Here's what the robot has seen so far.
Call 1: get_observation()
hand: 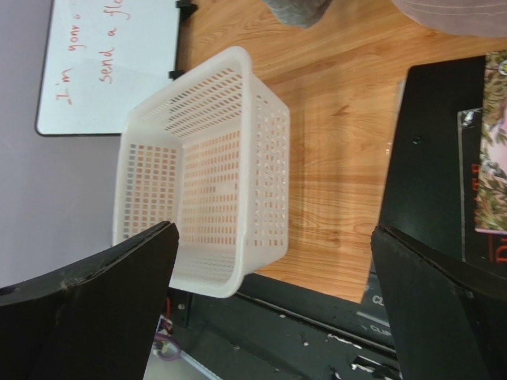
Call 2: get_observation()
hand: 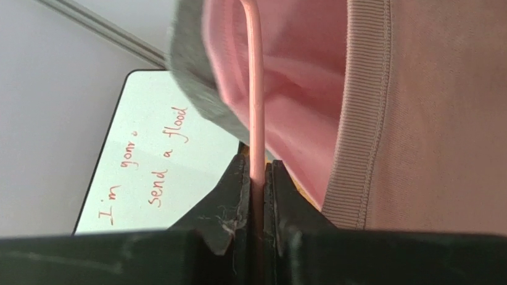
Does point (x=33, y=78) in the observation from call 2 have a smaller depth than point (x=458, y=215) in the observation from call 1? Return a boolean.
False

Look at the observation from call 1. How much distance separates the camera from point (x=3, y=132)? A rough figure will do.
0.73m.

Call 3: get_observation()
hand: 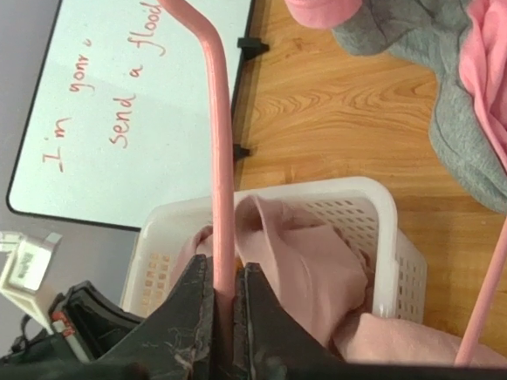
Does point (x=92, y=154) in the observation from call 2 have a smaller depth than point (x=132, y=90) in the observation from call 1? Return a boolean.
False

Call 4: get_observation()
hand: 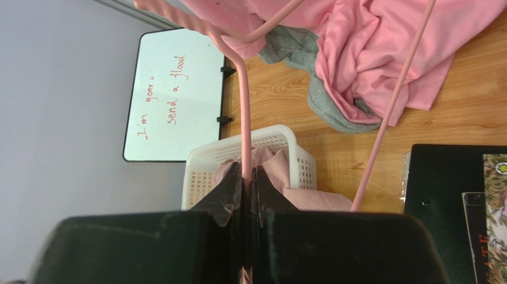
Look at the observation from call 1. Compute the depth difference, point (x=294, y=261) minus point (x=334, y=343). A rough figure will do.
0.06m.

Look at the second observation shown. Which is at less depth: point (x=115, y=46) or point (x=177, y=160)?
Point (x=177, y=160).

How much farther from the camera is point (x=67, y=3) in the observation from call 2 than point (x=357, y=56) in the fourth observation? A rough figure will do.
0.52m.

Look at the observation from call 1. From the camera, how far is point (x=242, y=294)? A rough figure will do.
0.47m.

